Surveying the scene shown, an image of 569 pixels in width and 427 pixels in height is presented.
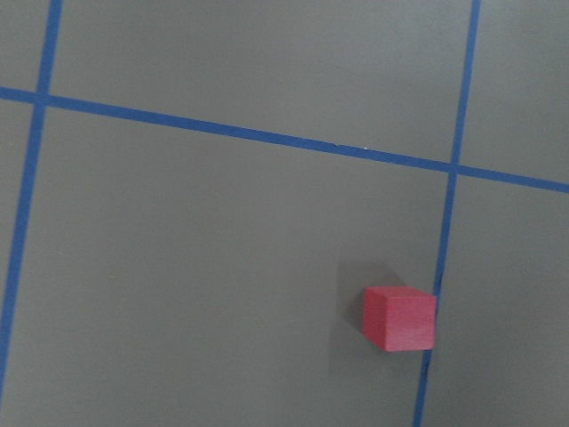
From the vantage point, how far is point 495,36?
0.44m

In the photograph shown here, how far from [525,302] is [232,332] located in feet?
1.08

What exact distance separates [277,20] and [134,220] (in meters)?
0.23

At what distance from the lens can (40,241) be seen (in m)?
0.35

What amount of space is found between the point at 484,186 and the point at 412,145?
96 millimetres

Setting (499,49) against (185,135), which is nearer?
(185,135)

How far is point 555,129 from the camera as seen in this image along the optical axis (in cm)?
46.6

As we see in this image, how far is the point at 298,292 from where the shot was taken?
403 mm

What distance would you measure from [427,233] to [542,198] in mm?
151

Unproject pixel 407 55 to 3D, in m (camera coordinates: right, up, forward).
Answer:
(0.126, 0.163, 0.422)

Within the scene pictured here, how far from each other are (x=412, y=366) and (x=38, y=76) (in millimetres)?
449

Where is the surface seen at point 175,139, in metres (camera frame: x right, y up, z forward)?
(-0.099, 0.069, 0.374)

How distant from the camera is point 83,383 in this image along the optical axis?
362mm

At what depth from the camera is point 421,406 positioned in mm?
437

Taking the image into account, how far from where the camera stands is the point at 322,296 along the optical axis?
40.9 centimetres

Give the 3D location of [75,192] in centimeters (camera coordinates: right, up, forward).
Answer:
(-18.1, 2.0, 35.7)

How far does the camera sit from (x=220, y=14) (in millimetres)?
380

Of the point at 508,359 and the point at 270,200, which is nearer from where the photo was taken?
the point at 270,200

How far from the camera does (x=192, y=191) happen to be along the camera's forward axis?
0.38m

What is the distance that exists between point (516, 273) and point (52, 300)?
47.1 cm
